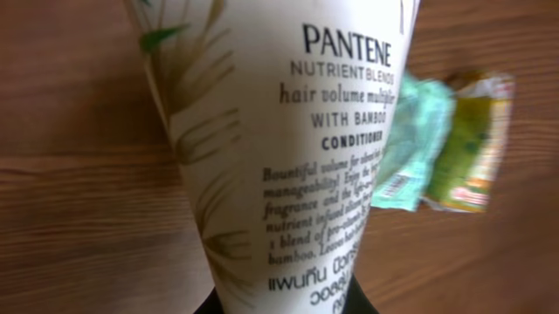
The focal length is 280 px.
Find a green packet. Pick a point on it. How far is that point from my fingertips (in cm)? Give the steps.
Where the fingertips would meet: at (277, 258), depth ≈ 9.5 cm
Green packet: at (468, 160), depth ≈ 26.1 cm
Forward = object depth - fingertip depth = 26.1 - 9.5 = 16.6 cm
Right of the fingertips ≈ 17.5 cm
Down from the fingertips ≈ -3.1 cm
Straight-line distance = √(forward² + right² + down²) = √(16.6² + 17.5² + (-3.1)²) = 24.3 cm
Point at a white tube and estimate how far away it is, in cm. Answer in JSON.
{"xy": [274, 72], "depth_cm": 4.7}
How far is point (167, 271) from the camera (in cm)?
23.2
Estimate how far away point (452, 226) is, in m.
0.328
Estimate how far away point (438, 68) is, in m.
0.287
